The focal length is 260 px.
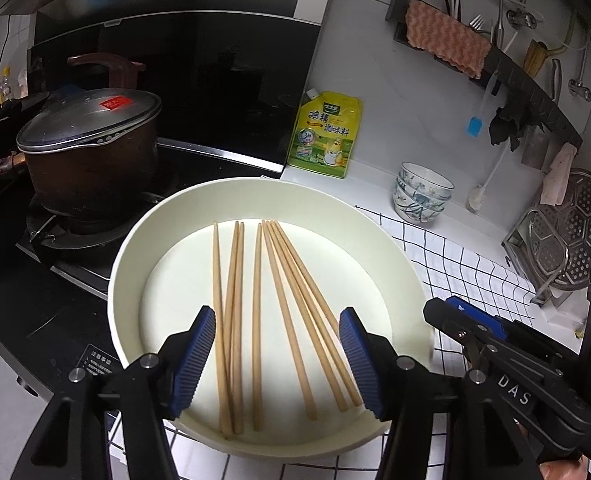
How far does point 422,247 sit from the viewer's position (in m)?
0.426

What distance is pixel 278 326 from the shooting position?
9.19 inches

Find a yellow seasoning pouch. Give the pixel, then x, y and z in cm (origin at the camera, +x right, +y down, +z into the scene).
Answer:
(327, 135), at (6.7, -21.4, 50.2)

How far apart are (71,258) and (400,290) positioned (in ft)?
1.271

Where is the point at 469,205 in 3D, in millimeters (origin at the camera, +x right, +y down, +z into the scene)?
(452, -92, 558)

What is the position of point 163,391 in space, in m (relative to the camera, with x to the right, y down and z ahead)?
(-0.040, 0.047, 0.063)

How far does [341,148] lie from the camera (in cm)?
51.2

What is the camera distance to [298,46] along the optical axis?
349 mm

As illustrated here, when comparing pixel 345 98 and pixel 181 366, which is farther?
pixel 345 98

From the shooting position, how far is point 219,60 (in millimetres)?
374

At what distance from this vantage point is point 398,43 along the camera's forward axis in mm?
373

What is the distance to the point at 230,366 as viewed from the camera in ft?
0.628

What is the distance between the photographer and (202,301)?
0.756 ft

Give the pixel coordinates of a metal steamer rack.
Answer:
(575,232)

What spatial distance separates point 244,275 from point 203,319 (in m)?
0.164

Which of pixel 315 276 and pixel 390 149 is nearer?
pixel 315 276

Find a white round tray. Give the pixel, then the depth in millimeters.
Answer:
(129,266), 187 millimeters

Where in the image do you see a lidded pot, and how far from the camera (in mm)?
(87, 143), 166 mm

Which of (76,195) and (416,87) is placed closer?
(76,195)

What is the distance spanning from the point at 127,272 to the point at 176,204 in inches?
3.67

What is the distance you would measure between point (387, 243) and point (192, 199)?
225 mm
